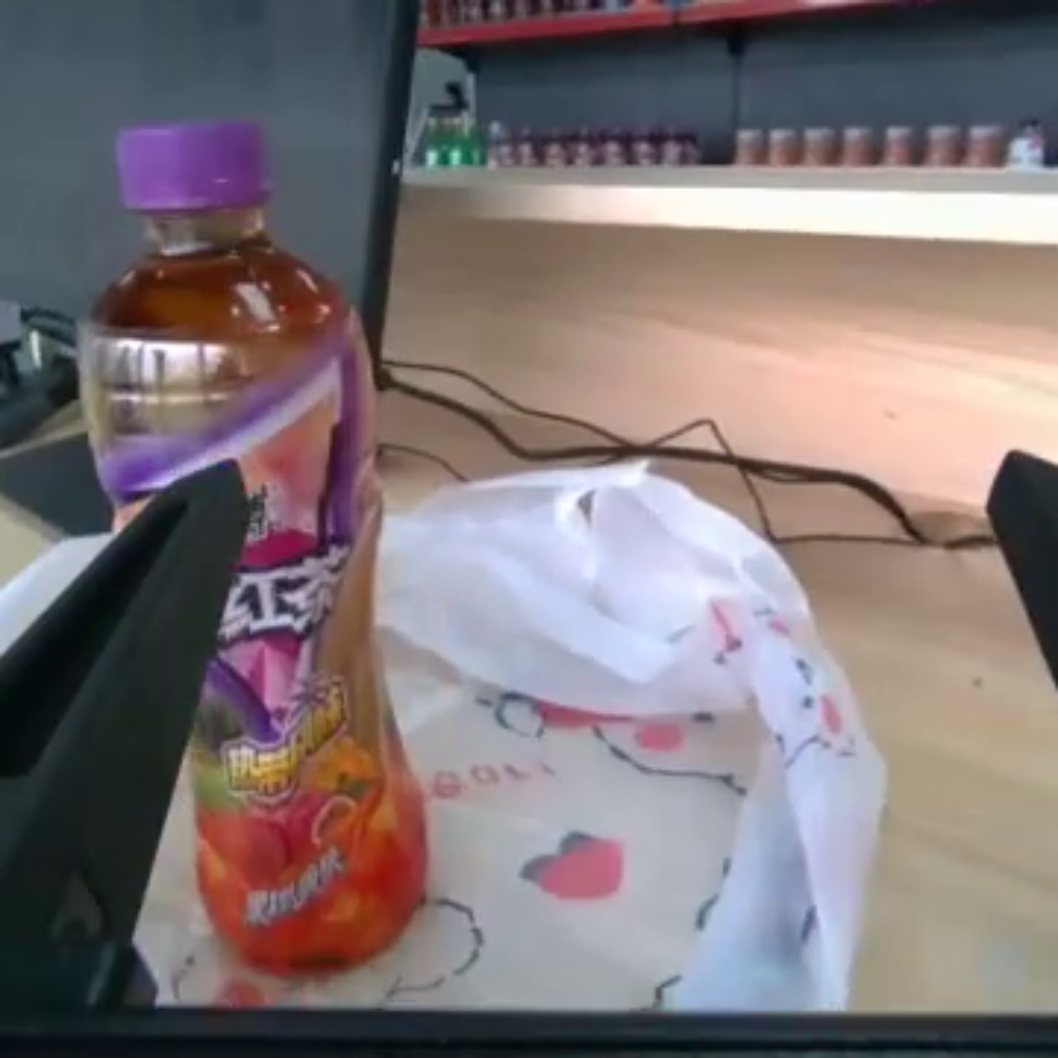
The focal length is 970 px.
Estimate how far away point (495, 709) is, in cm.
37.4
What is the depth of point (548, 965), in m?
0.266
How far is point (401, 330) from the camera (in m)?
0.750
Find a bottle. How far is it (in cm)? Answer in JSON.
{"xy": [221, 351], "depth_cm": 19.4}
